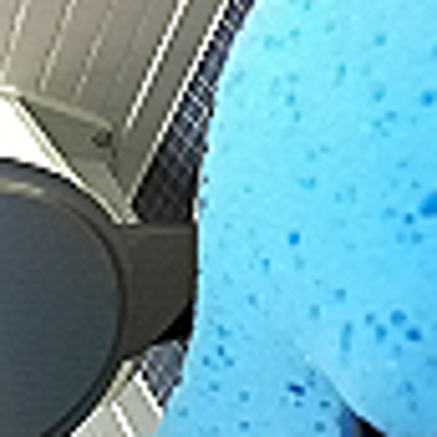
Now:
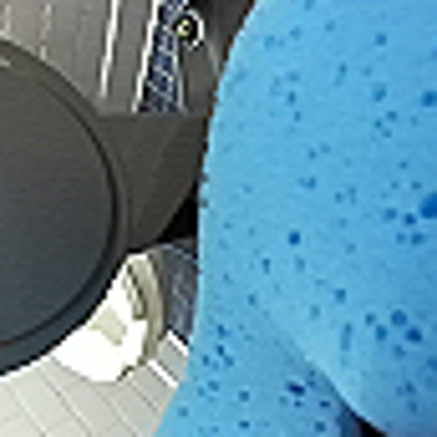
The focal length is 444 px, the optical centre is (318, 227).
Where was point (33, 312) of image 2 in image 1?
[18, 435]
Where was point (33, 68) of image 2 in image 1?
[76, 210]
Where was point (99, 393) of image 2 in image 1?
hidden
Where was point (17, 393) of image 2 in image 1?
out of view
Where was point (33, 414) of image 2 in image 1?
out of view
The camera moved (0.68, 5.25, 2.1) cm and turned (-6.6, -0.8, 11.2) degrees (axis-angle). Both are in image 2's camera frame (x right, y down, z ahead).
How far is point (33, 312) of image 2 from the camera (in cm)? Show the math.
Match in image 1: (18, 435)
Lens distortion: small
Without the rotation = (18, 435) rotated by (6.6, 0.8, -11.2) degrees = (80, 424)
Shift in y = 424 - 312 = 112 px
Pixels from centre = 424 - 227 = 197 px
Depth = (focal length * move down - pixels from centre * move ahead) / shift = (444 * 5.25 - 197 * 2.1) / 112 = (2331 - 413.7) / 112 = 1917.3 / 112 = 17.1 cm
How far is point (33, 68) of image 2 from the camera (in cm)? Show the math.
Match in image 1: (76, 210)
Lens distortion: small
Without the rotation = (76, 210) rotated by (6.6, 0.8, -11.2) degrees = (79, 206)
Shift in y = 206 - 68 = 138 px
Pixels from centre = 206 - 227 = -21 px
Depth = (focal length * move down - pixels from centre * move ahead) / shift = (444 * 5.25 - (-21) * 2.1) / 138 = (2331 - (-44.1)) / 138 = 2375.1 / 138 = 17.2 cm
